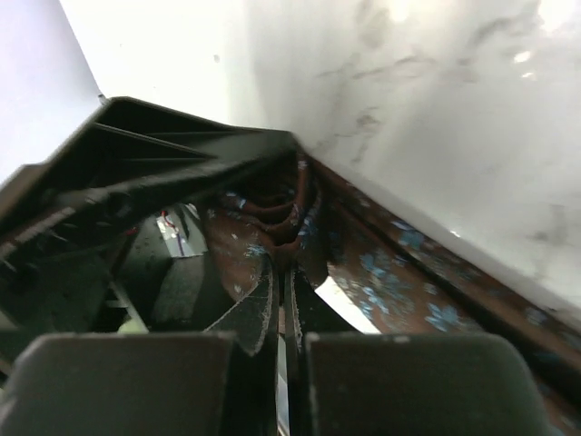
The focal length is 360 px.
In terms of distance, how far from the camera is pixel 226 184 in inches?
5.52

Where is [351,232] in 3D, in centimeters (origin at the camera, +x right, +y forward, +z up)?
(2.6, 14.8, -0.6)

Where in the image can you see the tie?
(399, 272)

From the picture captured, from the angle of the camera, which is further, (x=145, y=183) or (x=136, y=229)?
(x=136, y=229)

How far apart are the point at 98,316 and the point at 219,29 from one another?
145 mm

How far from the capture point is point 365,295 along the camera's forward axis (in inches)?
6.35

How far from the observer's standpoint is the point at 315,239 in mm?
153

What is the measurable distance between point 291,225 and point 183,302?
0.089 m

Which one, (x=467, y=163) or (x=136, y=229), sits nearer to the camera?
(x=467, y=163)

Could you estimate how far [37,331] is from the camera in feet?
0.367

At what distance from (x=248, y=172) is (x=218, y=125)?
0.096ft

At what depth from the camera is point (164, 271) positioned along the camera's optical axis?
203 mm

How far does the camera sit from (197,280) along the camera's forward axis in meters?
0.201

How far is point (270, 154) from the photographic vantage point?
148mm

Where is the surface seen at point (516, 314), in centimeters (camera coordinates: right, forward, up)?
(6.4, 9.9, -2.7)

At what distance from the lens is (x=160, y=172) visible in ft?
0.449

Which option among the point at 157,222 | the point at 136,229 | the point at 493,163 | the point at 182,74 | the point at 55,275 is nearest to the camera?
the point at 493,163
